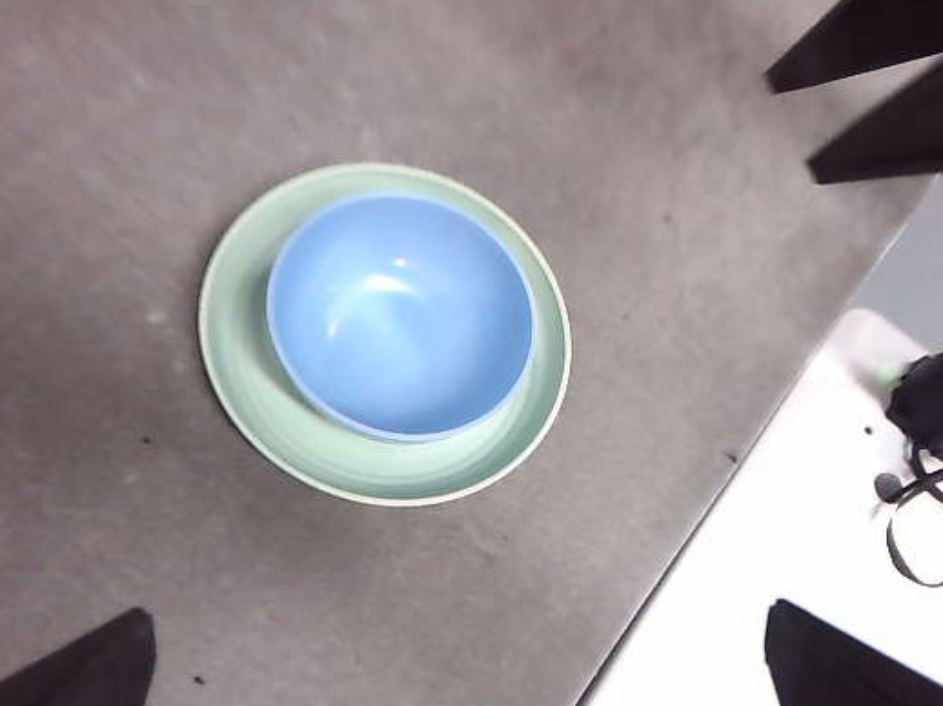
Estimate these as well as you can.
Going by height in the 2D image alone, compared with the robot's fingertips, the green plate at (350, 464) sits higher.
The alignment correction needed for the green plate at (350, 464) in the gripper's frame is 6 cm left and 10 cm down.
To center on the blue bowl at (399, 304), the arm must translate left.
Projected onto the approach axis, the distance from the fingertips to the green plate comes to 29 cm.
